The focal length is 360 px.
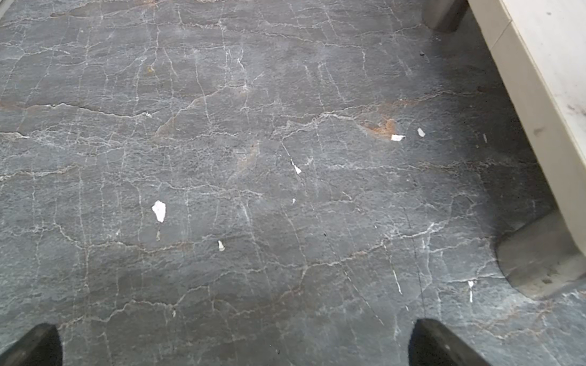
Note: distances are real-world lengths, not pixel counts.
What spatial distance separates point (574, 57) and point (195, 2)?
0.212m

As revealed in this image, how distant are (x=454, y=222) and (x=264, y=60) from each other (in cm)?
13.3

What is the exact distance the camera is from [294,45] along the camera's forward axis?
230 millimetres

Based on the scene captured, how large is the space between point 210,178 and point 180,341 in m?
0.070

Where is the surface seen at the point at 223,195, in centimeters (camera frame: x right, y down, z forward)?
(-3.5, 0.5, 17.5)

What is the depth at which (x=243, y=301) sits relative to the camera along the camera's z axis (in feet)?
0.506

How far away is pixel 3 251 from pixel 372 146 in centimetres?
18.6

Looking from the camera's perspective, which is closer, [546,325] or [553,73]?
[553,73]

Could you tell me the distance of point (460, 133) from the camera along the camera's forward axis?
21.0cm

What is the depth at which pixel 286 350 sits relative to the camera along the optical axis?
149 mm

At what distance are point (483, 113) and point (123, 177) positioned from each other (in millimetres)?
199

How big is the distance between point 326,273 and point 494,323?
0.067 m

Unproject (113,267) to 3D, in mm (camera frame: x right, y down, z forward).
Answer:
(-80, 34, 152)

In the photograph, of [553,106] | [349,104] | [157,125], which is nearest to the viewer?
[553,106]

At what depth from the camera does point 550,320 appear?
16.9cm

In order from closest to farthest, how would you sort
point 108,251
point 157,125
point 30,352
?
point 30,352
point 108,251
point 157,125

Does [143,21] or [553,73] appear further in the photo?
[143,21]

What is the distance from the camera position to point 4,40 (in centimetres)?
20.5

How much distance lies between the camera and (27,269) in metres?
0.146

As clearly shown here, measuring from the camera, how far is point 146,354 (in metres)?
0.140

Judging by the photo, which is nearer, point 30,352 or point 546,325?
point 30,352

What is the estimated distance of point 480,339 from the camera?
16.1 cm

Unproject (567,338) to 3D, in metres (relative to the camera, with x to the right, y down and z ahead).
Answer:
(0.105, 0.055, 0.167)
